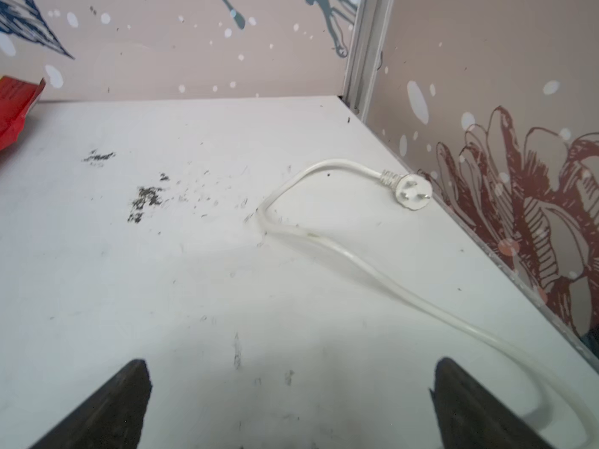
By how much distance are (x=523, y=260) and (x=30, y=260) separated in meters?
0.425

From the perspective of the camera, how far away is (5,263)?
0.198 metres

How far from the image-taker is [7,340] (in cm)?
16.6

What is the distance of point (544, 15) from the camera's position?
0.230 metres

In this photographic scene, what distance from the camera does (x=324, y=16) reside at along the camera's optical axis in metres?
0.432

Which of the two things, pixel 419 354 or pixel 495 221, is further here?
pixel 495 221

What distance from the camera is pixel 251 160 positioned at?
0.321 metres

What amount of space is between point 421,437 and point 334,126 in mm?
337

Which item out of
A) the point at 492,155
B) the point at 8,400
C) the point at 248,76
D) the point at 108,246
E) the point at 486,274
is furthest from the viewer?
the point at 248,76

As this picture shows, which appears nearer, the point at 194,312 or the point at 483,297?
the point at 194,312

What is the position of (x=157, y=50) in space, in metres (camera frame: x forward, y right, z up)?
(0.396, -0.206, 0.236)

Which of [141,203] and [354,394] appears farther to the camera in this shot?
[141,203]

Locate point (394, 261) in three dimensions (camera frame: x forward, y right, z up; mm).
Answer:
(239, 77, -28)

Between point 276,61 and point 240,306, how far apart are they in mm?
396

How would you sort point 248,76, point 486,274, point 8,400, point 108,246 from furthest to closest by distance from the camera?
point 248,76 > point 486,274 > point 108,246 > point 8,400

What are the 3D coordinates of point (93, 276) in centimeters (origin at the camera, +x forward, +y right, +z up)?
(20.0, -14.5, -3.4)

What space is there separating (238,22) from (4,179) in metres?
0.337

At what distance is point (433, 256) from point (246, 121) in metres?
0.277

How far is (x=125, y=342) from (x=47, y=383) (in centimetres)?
3.8

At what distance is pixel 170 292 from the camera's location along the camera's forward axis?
7.82 inches

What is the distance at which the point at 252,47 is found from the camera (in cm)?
43.1

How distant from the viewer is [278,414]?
158 millimetres

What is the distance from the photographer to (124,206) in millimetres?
249
